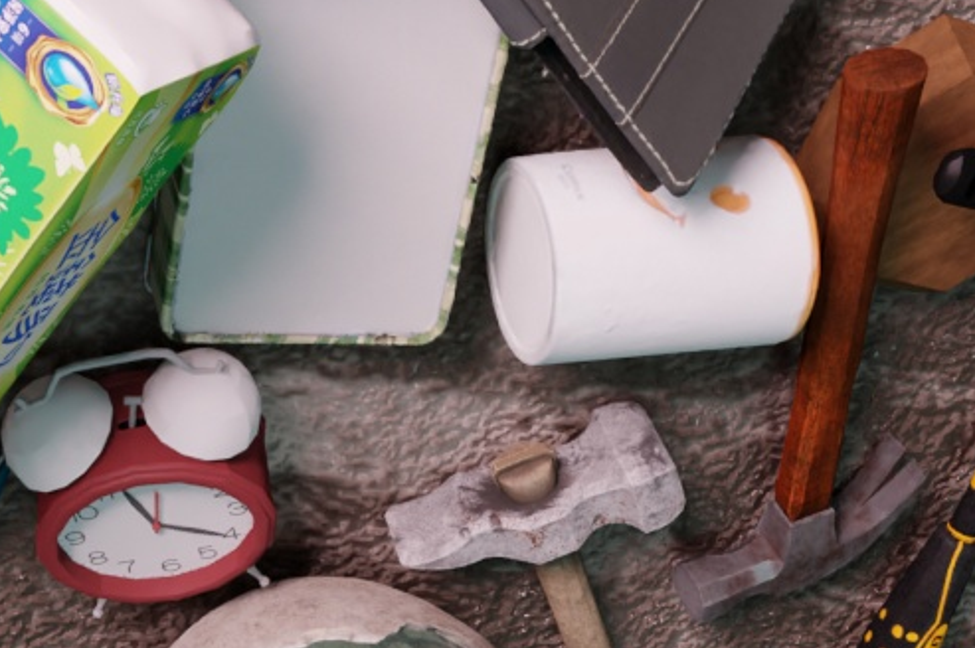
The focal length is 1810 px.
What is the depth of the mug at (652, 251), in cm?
70.1
